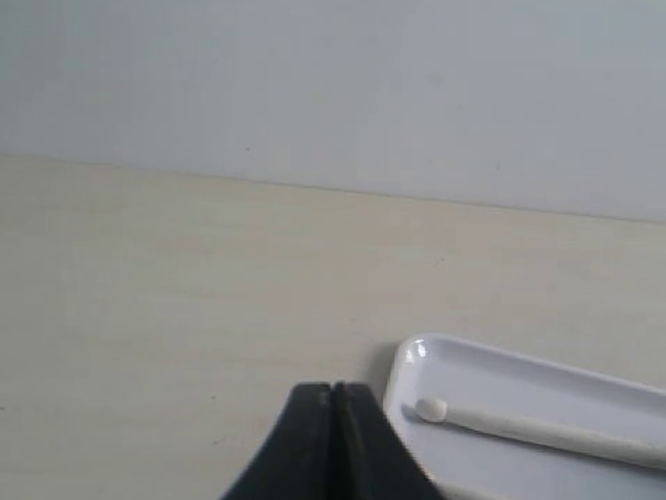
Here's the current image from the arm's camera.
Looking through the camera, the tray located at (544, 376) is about 47 cm away.
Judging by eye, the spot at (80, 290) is 50 cm from the camera.
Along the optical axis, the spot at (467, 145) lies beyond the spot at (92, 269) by 18 cm.
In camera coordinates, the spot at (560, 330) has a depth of 53 cm.
